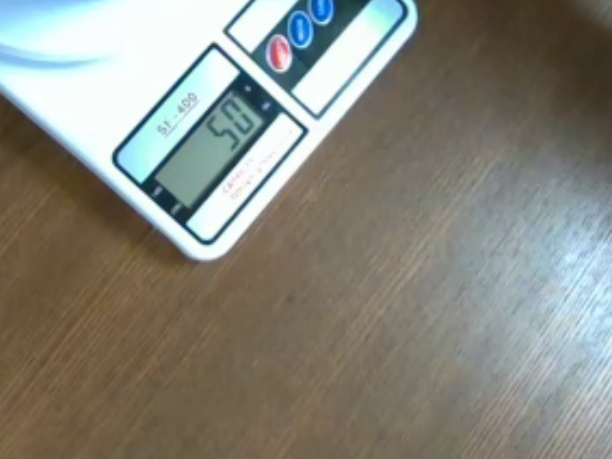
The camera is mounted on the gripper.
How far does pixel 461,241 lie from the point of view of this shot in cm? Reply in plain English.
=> In this image, the depth of pixel 461,241 is roughly 33.8 centimetres.
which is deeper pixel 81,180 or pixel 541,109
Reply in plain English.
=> Of pixel 81,180 and pixel 541,109, the one farther from the camera is pixel 541,109.
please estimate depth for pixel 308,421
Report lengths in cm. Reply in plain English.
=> Along the camera's viewing axis, pixel 308,421 is 30.7 centimetres out.
